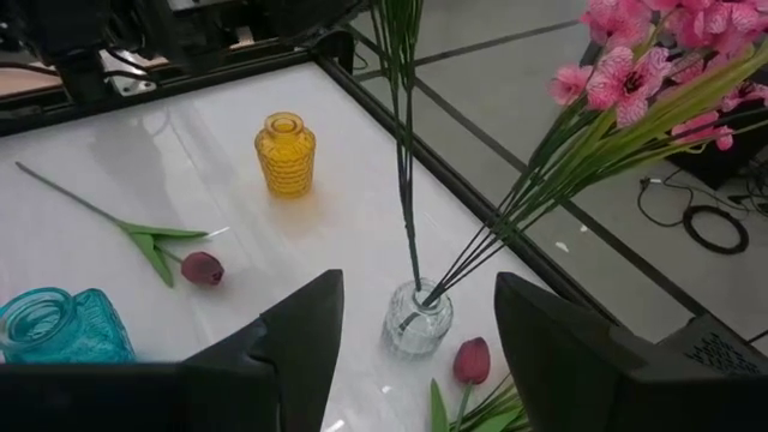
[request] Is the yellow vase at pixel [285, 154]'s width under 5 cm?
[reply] No.
